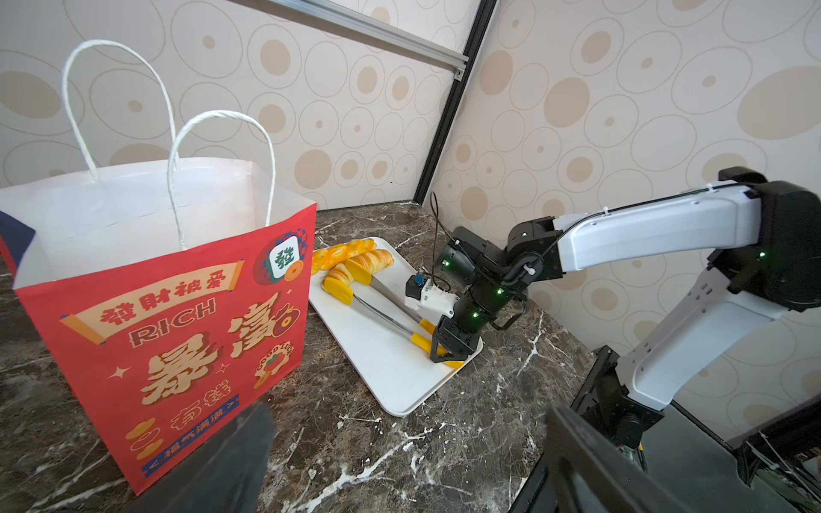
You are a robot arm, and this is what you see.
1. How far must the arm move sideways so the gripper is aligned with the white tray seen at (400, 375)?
About 1.2 centimeters left.
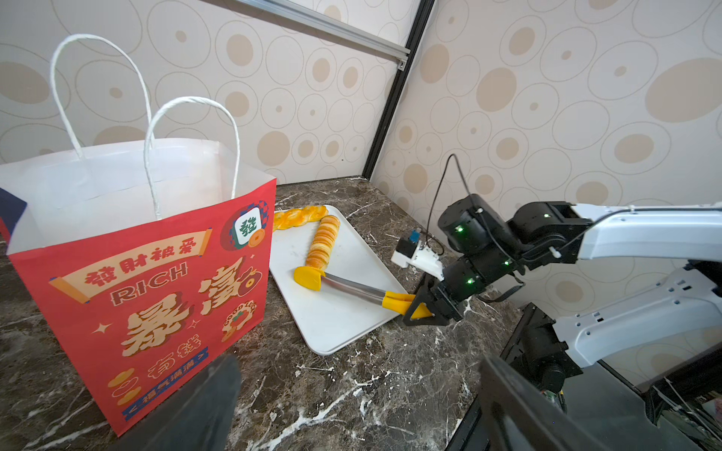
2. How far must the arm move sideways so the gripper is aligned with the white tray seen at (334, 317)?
About 4.7 centimeters left.
